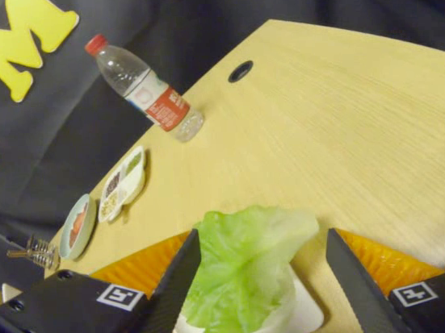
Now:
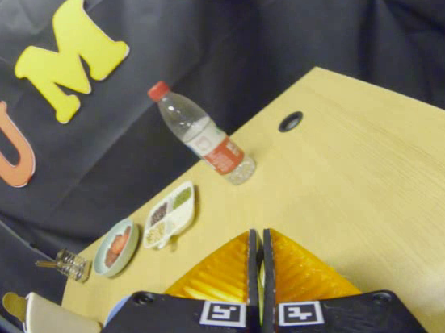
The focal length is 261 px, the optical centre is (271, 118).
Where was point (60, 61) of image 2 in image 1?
[12, 38]
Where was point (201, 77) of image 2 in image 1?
[151, 38]
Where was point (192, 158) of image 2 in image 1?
[145, 123]
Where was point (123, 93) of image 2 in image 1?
[73, 63]
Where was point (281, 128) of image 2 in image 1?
[231, 79]
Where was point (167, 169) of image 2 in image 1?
[121, 138]
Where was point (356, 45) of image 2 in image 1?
[314, 2]
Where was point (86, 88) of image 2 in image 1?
[37, 62]
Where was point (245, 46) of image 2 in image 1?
[196, 6]
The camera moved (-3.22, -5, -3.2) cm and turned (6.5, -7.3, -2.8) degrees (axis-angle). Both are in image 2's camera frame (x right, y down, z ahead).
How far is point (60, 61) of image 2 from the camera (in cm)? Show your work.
In image 1: (12, 38)
Lens distortion: too large to triangulate
Depth ≈ 59.0 cm
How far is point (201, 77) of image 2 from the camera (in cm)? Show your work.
In image 1: (151, 38)
Lens distortion: too large to triangulate
Depth ≈ 72.9 cm
